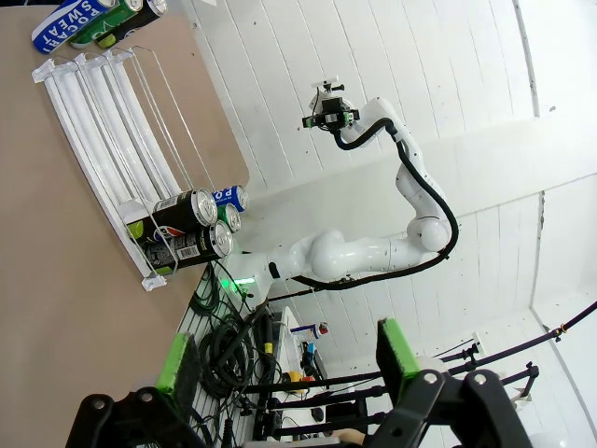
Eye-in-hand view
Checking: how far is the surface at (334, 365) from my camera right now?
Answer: Approximately 2.82 m.
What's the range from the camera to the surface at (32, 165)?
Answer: Approximately 0.32 m.
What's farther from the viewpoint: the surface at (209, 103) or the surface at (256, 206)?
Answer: The surface at (256, 206).
